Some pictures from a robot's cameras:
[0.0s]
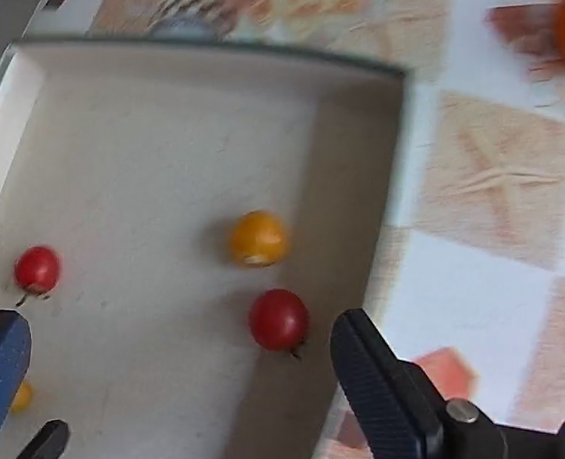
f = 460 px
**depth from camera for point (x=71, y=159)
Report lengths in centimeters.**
22.0 centimeters or so.

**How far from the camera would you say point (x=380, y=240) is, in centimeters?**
About 16.5 centimeters.

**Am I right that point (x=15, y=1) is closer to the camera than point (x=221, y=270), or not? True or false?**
false

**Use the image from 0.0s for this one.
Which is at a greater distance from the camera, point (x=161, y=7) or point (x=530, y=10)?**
Point (x=161, y=7) is deeper.

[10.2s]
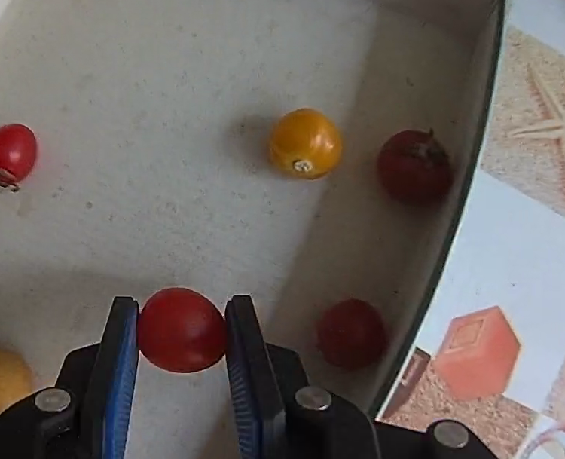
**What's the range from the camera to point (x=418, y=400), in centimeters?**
It's 14.4 centimeters away.

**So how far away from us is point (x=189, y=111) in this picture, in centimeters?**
Around 15.8 centimeters.

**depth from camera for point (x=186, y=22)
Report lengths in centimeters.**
Estimated at 16.3 centimeters.

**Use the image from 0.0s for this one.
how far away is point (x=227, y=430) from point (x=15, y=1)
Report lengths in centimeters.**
The distance is about 140.0 centimeters.

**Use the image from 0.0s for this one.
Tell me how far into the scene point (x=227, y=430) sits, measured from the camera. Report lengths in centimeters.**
The depth is 17.5 centimeters.

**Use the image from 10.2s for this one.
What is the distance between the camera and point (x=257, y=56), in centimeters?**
It's about 15.9 centimeters away.

